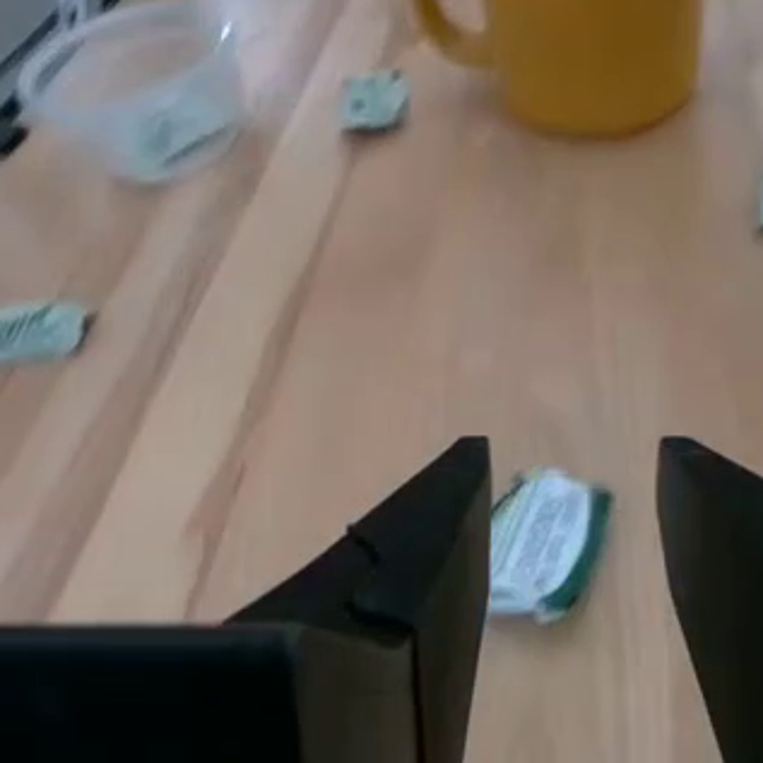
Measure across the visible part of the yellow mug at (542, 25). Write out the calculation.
True size ≈ 13.0 cm
Opposite edges: (427, 33), (701, 15)
Size in pixels = √((701 − 427)² + (33 − 15)²) = 275 px
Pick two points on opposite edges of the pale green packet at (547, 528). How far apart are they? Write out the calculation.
True size ≈ 4.4 cm
Opposite edges: (530, 615), (559, 471)
Size in pixels = √((559 − 530)² + (615 − 471)²) = 147 px
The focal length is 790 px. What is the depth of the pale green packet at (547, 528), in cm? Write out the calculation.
Depth = focal length × true size ÷ size in pixels = 790 × 4.4 ÷ 147 = 23.6 cm
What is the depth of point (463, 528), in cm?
7.8
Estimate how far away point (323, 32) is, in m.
0.473
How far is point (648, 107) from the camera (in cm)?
34.9
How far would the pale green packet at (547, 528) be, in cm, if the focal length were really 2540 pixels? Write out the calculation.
Depth = focal length × true size ÷ size in pixels = 2540 × 4.4 ÷ 147 = 76.0 cm
